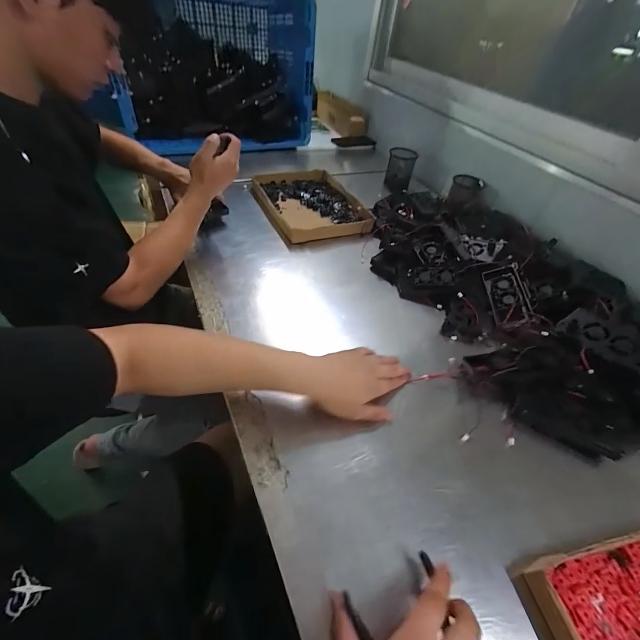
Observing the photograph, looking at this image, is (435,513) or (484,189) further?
(484,189)

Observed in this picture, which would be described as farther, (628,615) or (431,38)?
(431,38)

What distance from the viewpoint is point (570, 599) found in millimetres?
338

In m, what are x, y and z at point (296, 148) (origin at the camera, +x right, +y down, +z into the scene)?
(-0.085, -0.614, 1.173)

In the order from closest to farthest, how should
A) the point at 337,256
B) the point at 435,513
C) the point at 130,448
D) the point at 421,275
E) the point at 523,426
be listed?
the point at 435,513
the point at 523,426
the point at 421,275
the point at 337,256
the point at 130,448

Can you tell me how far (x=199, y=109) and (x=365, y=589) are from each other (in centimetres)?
133.7

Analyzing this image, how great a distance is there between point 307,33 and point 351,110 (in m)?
0.358

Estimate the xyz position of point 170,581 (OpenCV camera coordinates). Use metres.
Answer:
(-0.225, 0.392, 0.492)

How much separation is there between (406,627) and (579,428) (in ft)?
1.238

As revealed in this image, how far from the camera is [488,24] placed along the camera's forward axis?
1.303 m

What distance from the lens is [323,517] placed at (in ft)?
1.237

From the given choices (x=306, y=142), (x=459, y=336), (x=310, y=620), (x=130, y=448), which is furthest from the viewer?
(x=306, y=142)

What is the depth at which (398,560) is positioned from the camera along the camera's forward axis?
35.4cm

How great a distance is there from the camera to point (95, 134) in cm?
71.4

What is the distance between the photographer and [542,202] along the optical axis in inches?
31.88

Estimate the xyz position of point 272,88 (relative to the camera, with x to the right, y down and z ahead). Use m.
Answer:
(-0.155, -0.756, 1.070)

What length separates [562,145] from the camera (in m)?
0.744

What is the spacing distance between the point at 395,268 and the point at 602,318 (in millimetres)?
372

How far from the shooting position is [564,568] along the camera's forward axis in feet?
1.167

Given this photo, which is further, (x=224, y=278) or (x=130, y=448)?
(x=130, y=448)

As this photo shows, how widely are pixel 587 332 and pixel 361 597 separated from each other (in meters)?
0.547

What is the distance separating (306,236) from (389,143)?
0.677 meters

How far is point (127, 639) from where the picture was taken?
43.6cm
